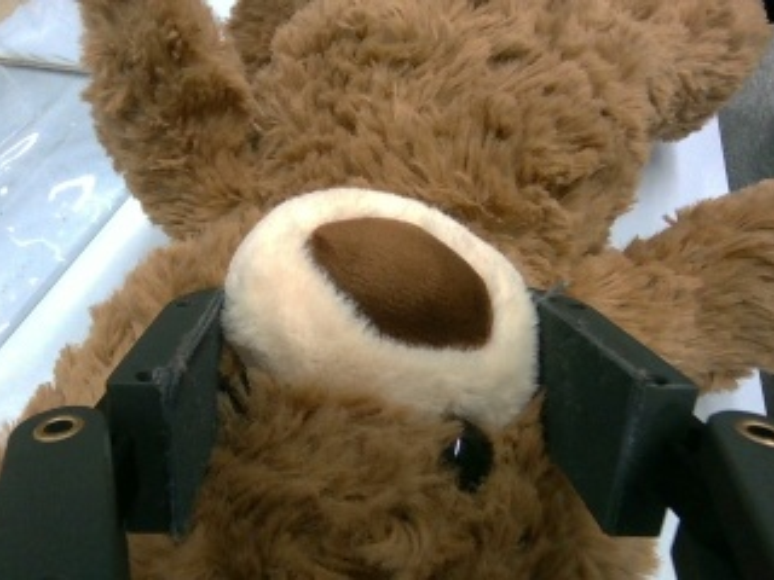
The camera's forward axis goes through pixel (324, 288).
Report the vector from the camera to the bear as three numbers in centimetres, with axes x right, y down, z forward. (3.7, -5.6, 16.2)
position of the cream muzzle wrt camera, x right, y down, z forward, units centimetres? (1.1, 0.0, 9.6)
